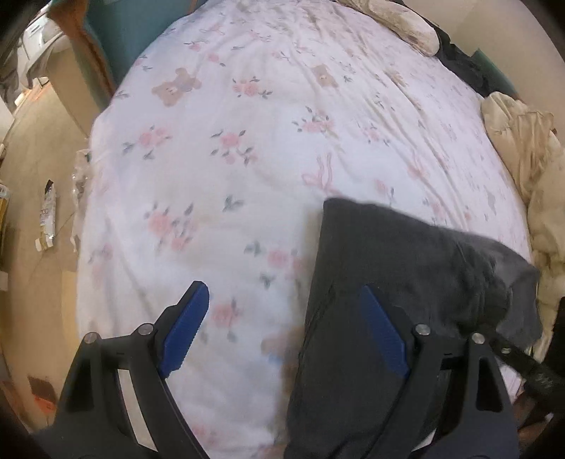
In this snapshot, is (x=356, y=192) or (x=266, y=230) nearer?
(x=266, y=230)

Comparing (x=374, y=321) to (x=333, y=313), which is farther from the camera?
(x=333, y=313)

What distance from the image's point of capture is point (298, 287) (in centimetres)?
18.0

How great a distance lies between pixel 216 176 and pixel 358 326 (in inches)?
7.34

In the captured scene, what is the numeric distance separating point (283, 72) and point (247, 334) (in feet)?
1.071

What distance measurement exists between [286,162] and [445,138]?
0.342 m

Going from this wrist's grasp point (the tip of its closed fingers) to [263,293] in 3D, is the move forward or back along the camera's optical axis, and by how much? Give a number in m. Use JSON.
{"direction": "forward", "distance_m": 0.042}

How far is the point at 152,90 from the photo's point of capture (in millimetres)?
188

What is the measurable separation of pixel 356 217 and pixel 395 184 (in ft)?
0.305

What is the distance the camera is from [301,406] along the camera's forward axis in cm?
13.9

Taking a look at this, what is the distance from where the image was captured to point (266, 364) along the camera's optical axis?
0.155 m

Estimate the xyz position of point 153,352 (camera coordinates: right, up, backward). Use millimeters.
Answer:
(-46, -44, -57)

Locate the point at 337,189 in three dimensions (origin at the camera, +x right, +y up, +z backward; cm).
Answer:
(5.6, 4.0, -21.9)

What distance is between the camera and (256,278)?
0.576ft

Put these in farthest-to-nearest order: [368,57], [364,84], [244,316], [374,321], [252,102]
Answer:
[368,57]
[364,84]
[252,102]
[244,316]
[374,321]

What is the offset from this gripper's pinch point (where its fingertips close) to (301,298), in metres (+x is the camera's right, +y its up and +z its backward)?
(0.015, -0.025, -0.047)

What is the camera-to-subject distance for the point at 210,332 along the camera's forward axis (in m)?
0.153

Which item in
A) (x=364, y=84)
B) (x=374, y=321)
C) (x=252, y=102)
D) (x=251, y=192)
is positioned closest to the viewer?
(x=374, y=321)

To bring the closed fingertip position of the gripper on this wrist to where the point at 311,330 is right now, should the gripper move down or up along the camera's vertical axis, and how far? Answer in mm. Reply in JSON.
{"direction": "down", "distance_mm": 50}

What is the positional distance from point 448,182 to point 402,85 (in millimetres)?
239

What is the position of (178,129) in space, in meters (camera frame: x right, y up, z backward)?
(-0.113, 0.105, -0.196)

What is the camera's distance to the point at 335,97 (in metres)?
0.263

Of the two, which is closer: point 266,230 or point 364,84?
point 266,230

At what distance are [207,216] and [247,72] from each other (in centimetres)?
21.4

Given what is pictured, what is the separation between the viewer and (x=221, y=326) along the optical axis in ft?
0.515

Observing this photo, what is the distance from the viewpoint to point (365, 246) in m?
0.190

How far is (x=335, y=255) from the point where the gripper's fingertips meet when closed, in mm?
70
